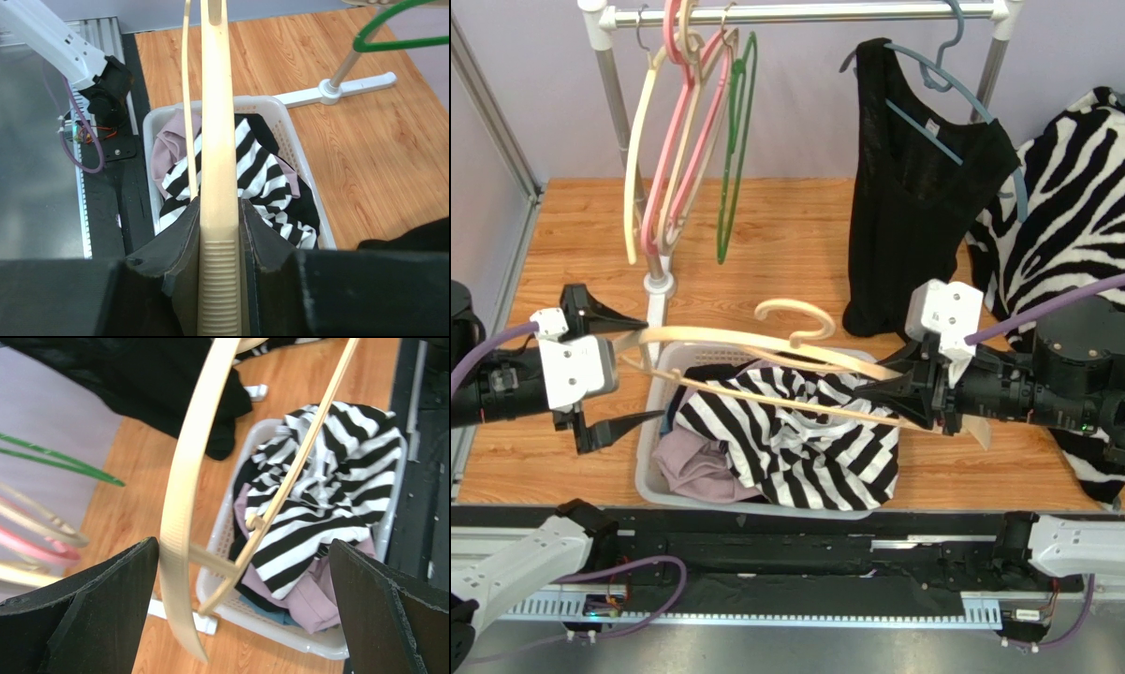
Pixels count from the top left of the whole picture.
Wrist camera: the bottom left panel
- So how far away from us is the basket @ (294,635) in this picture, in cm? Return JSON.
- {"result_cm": 41.4}
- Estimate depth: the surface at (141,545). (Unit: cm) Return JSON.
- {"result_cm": 13.0}
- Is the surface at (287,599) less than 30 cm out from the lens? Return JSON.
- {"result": false}
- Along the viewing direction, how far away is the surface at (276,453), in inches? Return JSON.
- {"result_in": 19.5}
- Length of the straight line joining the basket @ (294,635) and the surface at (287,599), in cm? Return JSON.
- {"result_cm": 5.6}
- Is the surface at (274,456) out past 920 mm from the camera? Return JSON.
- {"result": false}
